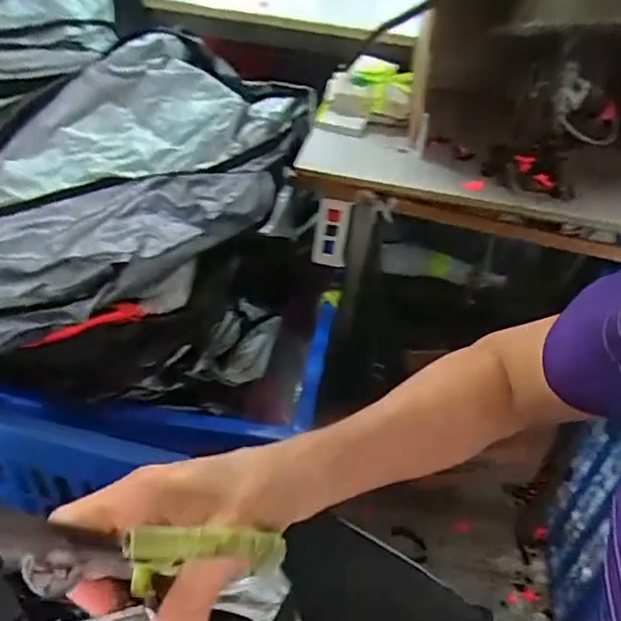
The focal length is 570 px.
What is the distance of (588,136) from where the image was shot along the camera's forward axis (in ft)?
2.755

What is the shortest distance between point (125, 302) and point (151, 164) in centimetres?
19.1

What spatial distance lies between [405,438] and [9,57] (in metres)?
0.851

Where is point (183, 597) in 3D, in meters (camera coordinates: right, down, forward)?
(-0.054, 0.122, 0.243)

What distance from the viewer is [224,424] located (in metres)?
0.719

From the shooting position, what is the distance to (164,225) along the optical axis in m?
0.566

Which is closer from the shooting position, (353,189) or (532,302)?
(353,189)

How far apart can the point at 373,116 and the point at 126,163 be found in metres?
0.401

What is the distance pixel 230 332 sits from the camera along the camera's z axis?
80.3 centimetres

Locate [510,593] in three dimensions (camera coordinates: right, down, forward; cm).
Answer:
(35.2, 49.9, 101.1)

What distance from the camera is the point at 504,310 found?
120.3 centimetres

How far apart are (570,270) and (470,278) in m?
0.195

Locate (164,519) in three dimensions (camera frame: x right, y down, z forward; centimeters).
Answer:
(-6.6, 9.4, 25.9)

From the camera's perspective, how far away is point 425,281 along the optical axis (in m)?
1.189

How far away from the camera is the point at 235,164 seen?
514 millimetres

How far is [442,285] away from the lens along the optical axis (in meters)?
1.175

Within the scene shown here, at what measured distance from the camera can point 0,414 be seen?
0.618 m

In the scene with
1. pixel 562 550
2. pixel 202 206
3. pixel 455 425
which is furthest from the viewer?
pixel 562 550

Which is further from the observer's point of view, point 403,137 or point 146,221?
point 403,137

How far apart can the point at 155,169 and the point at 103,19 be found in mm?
469

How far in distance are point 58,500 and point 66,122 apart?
0.430 m

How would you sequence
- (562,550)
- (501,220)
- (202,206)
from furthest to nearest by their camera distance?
(562,550) > (501,220) > (202,206)

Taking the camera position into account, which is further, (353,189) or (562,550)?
(562,550)
